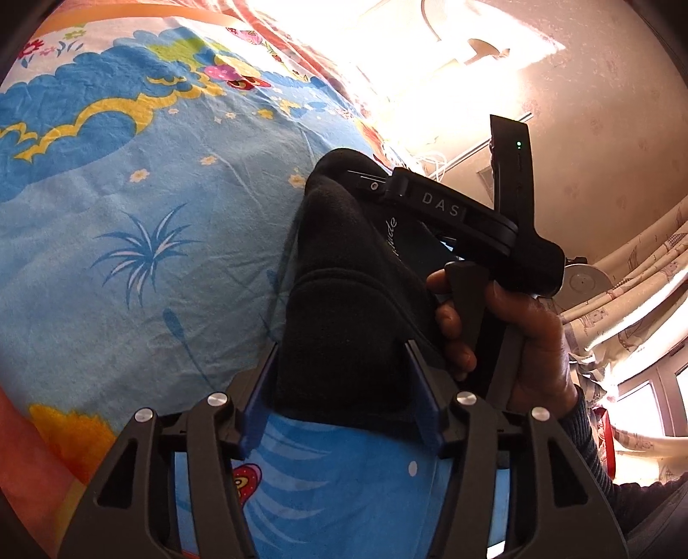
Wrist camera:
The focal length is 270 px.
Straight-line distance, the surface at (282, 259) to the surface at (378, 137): 42.8 cm.
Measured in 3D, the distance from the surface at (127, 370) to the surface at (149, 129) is 15.2 cm.
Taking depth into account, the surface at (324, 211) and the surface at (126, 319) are 11.3 cm apart.
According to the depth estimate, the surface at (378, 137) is 46.7 cm from the camera.
